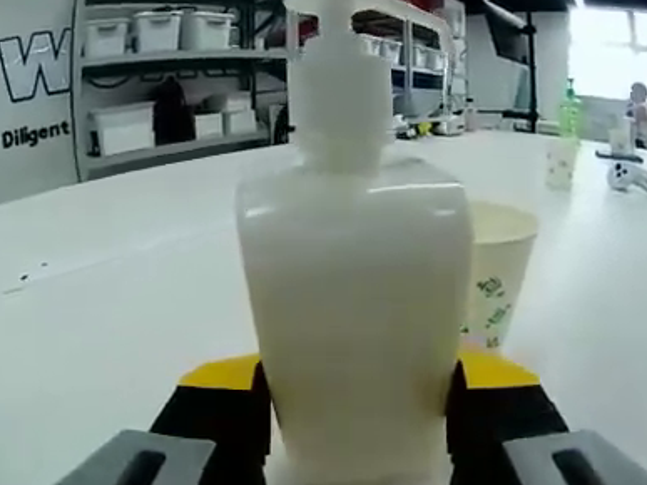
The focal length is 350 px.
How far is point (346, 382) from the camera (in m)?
0.090
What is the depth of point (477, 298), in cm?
15.5
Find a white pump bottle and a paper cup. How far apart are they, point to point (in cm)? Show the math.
White pump bottle: at (355, 234), depth: about 7.9 cm
Paper cup: at (504, 228), depth: about 19.2 cm
Offset across the image: about 8.4 cm
Depth offset = 19.2 - 7.9 = 11.3 cm
Total distance = sqrt(offset across the image^2 + depth offset^2) = sqrt(8.4^2 + 11.3^2) = 14.1 cm
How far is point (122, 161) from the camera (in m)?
1.854
